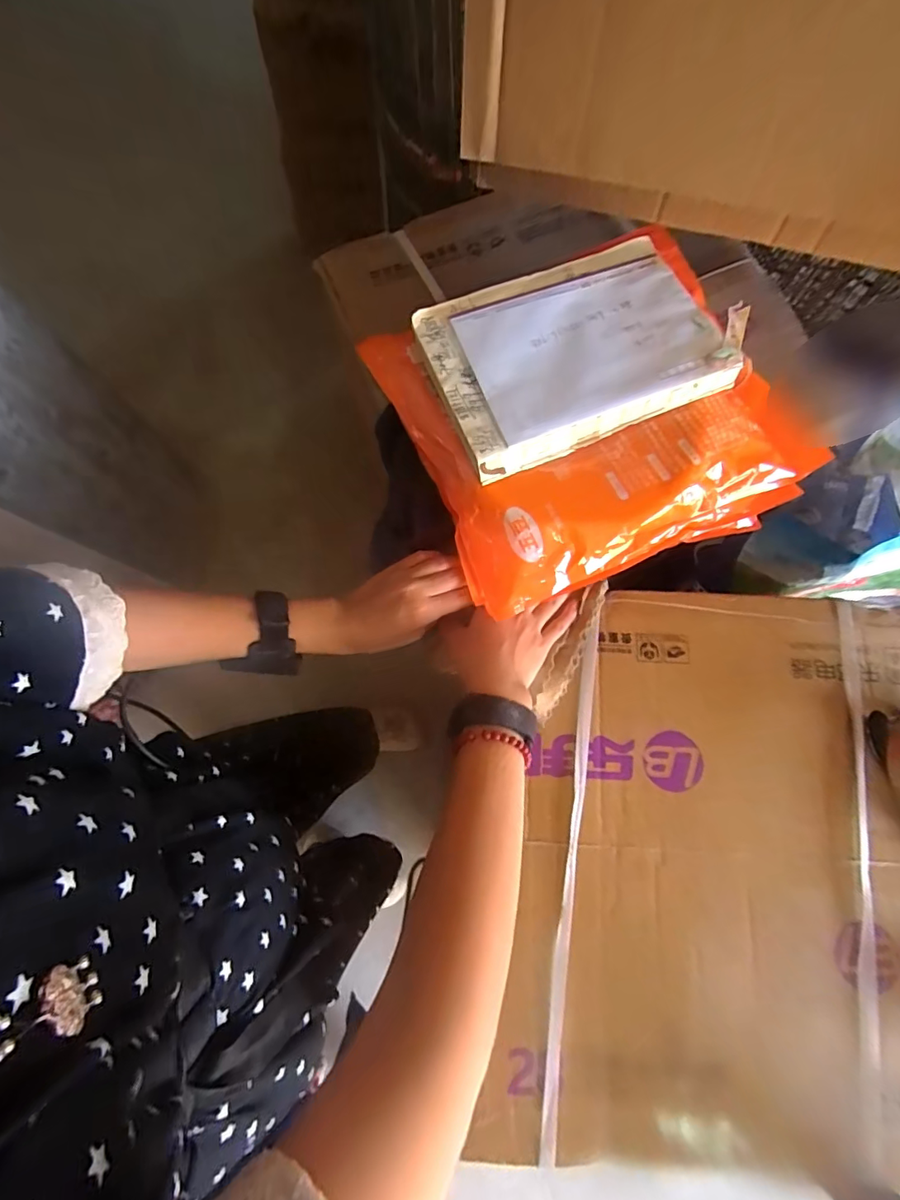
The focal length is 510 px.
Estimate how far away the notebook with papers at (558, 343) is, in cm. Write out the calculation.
Edge pixels: (443, 404), (705, 300)
Physical size: about 20.4 cm
Apparent size = sqrt((705 - 443)^2 + (404 - 300)^2) = 282 px
Depth = focal length * physical size / apparent size = 510 * 20.4 / 282 = 36.9 cm
